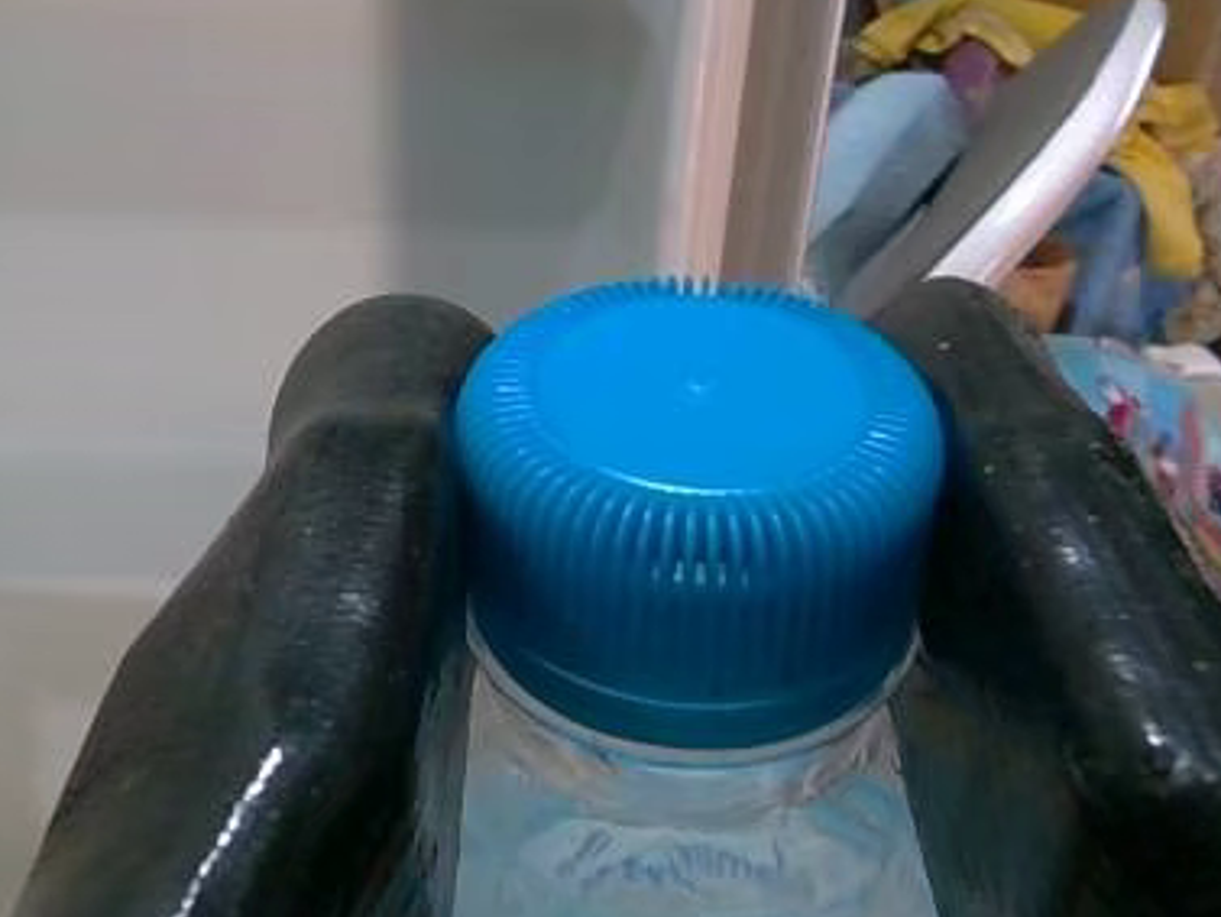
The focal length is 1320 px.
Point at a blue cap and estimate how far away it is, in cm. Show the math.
Position in the image: (704, 468)
Edge pixels: (471, 515), (927, 515)
Span in pixels = 927 − 471 = 456 px
True span ≈ 2.6 cm
Distance from the camera = focal length × true span / span in pixels = 1320 × 2.6 / 456 = 7.5 cm
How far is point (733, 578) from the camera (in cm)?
6.9
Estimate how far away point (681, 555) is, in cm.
6.9
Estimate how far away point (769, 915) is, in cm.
8.9
